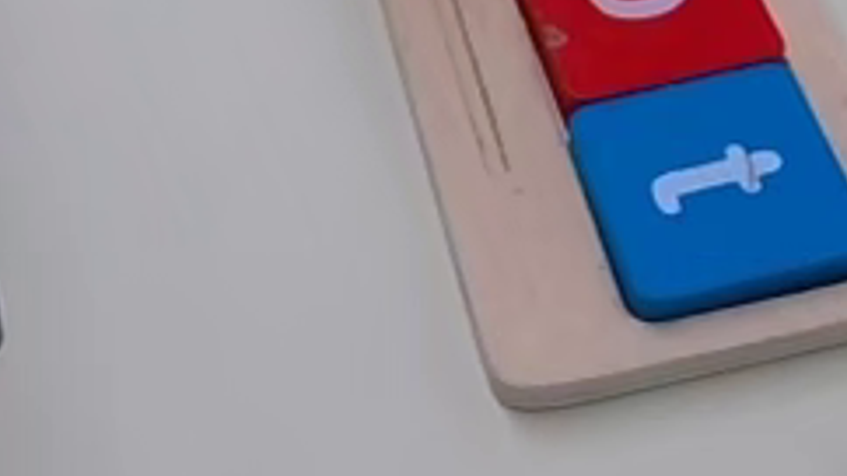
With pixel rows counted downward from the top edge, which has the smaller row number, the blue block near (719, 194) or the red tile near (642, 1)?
the red tile
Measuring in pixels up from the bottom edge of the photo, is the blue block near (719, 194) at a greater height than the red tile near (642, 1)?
no
